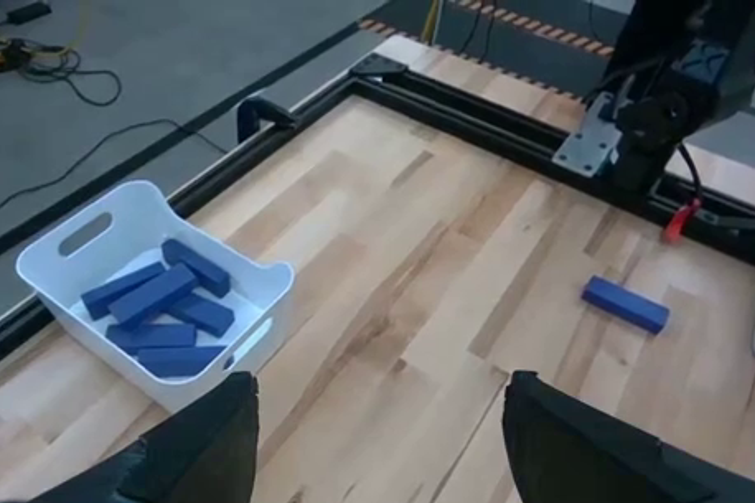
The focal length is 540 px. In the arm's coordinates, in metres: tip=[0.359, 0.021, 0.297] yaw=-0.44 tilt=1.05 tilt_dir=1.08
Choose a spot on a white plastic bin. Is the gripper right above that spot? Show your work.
White plastic bin: pixel (122, 228)
Where the gripper would land: below the image
Error right in the image ≈ -0.186 m
Error up in the image ≈ 0.313 m
Image right, in the arm's axes = (cos(yaw), sin(yaw)) = (cos(-0.44), sin(-0.44)) = (0.905, -0.426)
Image up, in the arm's axes = (-sin(yaw), cos(yaw)) = (0.426, 0.905)
Move = error right × image right + error up × image up = -0.186 × (0.905, -0.426) + 0.313 × (0.426, 0.905) = (-0.035, 0.363) m
Goal = tip + move = (0.359, 0.021) + (-0.035, 0.363) = (0.324, 0.384) m
Distance to move = √((-0.035)² + 0.363²) = 0.365 m
Lined up (within 0.02 m)? 0.365 ≥ 0.02, so no
